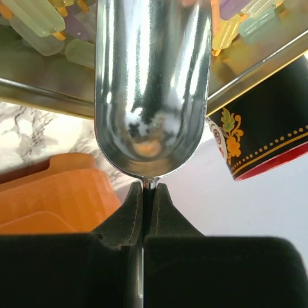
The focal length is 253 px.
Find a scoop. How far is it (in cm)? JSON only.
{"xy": [151, 84], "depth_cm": 10.9}
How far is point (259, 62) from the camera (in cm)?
18.9
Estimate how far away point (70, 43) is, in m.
0.141
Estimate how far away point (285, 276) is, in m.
0.030
